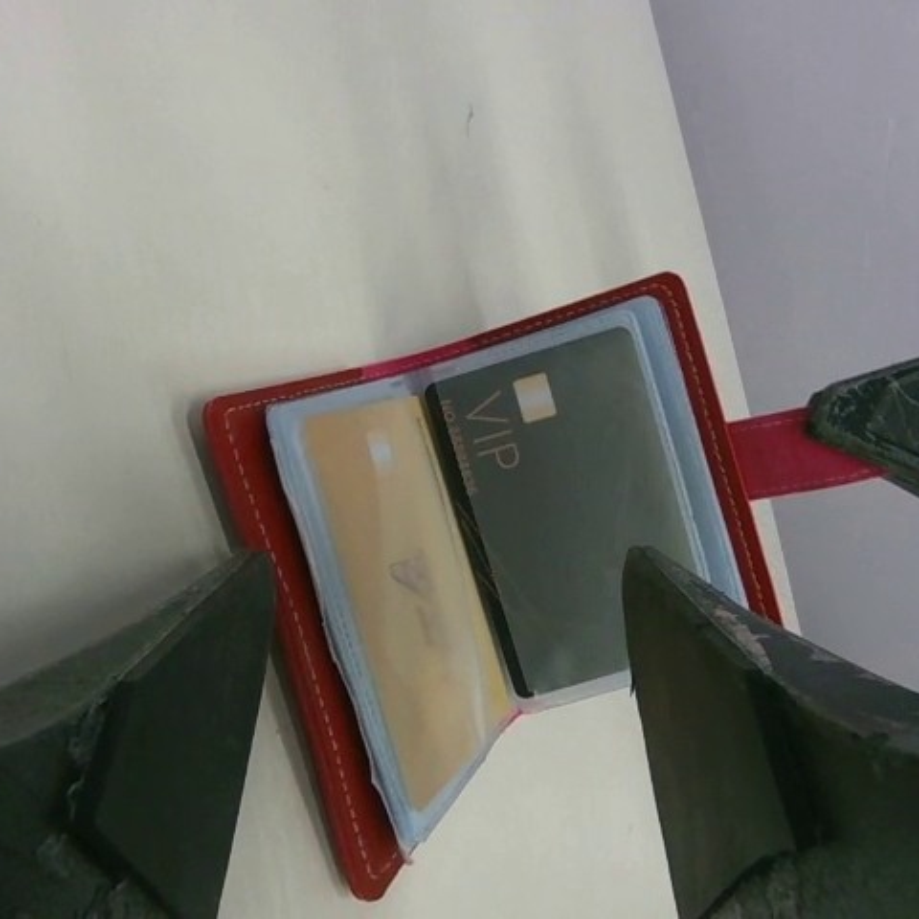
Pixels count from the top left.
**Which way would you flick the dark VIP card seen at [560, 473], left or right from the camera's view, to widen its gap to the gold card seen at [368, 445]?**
Right

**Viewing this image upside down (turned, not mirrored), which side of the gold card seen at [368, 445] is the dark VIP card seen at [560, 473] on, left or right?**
Left

